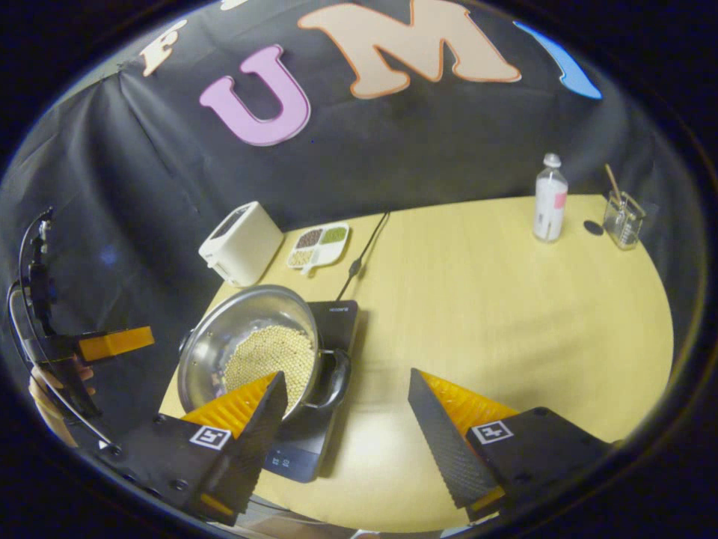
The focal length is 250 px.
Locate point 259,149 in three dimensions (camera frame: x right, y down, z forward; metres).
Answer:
(-0.237, -0.334, 0.478)

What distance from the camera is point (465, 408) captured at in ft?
0.290

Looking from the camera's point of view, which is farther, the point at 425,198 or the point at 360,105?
the point at 425,198

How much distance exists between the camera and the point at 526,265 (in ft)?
1.178

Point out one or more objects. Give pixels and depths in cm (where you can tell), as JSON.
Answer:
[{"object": "bottle", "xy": [550, 198]}, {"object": "wooden table", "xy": [501, 299], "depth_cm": 33.6}, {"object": "glass", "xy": [621, 217]}]

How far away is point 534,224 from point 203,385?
2.281 feet

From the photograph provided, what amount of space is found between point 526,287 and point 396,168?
1.321ft

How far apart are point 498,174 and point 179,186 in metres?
0.898

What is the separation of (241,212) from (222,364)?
1.580ft

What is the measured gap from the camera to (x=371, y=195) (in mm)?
585

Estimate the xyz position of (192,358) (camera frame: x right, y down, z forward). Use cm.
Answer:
(-28.0, 17.0, 30.7)

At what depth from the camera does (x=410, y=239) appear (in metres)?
0.524

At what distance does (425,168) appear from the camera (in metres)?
0.503

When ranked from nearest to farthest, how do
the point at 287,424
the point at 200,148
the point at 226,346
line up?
the point at 287,424 < the point at 226,346 < the point at 200,148

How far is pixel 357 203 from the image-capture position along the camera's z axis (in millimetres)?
611

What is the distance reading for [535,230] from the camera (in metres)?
0.380

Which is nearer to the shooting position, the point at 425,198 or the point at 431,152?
the point at 431,152

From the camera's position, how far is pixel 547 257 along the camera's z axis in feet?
1.145
